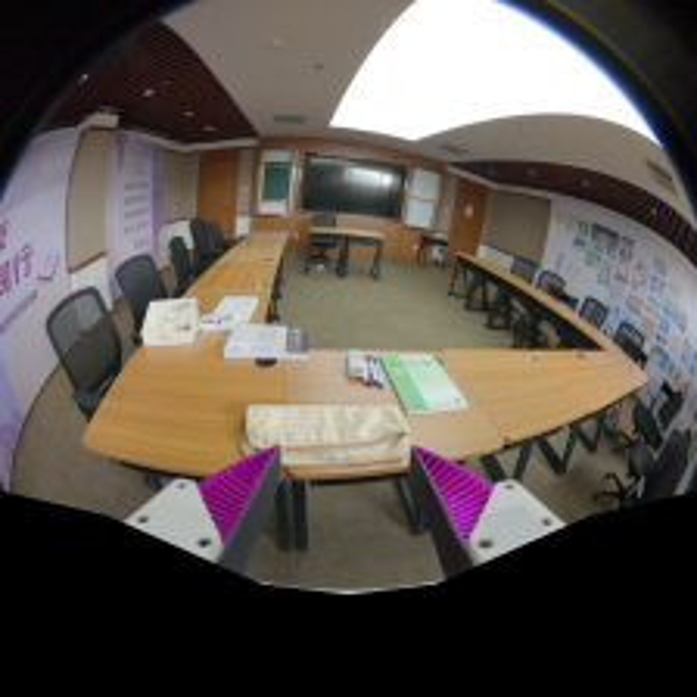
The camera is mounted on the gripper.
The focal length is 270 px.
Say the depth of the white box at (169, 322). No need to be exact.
Roughly 0.9 m
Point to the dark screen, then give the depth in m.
(350, 188), 5.2 m
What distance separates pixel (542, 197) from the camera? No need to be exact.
Roughly 4.0 m
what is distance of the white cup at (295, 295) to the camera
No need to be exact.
This image doesn't seem to have a white cup in it.
